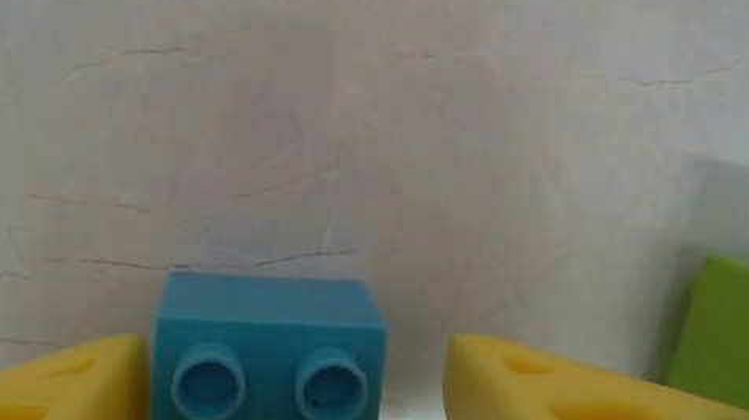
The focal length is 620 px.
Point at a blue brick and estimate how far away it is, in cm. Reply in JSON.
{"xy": [267, 384], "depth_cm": 8.3}
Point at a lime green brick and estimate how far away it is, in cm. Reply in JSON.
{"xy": [741, 337], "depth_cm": 9.2}
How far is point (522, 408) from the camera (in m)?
0.067
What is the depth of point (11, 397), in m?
0.070
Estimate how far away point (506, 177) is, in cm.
10.4
